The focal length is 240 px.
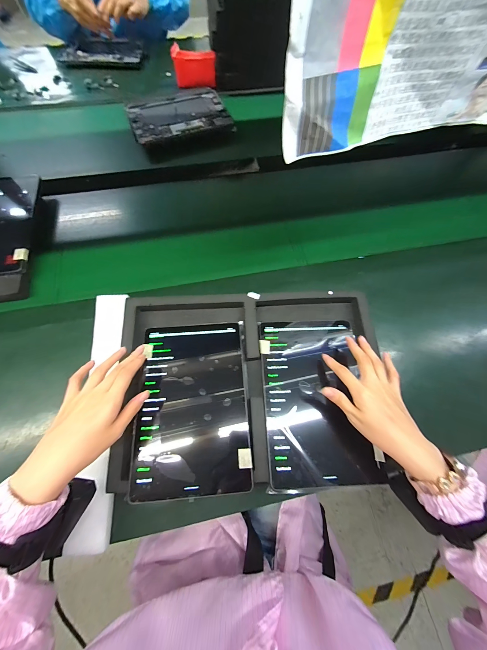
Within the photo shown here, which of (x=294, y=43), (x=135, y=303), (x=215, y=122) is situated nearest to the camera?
(x=294, y=43)

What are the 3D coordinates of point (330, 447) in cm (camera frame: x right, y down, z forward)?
(12.5, 17.4, 34.1)

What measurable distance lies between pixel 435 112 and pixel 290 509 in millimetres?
620

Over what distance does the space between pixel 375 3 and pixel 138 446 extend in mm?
506

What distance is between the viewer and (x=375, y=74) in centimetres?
20.9

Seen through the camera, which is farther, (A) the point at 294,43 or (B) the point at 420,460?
(B) the point at 420,460

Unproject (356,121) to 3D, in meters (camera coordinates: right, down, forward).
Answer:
(0.110, -0.199, 0.234)

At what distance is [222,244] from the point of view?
54.5cm

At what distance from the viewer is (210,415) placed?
364 mm

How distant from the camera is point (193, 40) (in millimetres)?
974

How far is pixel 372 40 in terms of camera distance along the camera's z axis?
0.624 feet

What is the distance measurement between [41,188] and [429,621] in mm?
1634

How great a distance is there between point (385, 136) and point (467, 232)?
0.435 m

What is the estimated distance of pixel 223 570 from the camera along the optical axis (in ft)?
1.198

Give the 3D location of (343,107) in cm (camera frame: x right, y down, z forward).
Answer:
(9.0, -19.7, 21.6)

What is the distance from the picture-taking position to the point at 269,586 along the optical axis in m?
0.257

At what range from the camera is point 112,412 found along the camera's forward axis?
28.8cm

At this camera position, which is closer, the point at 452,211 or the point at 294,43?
the point at 294,43

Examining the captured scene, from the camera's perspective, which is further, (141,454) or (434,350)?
(434,350)

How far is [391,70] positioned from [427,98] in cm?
6.5

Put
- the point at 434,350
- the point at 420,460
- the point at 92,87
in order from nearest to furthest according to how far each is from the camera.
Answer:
the point at 420,460
the point at 434,350
the point at 92,87

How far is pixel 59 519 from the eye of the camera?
262mm

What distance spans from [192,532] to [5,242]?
65.9cm
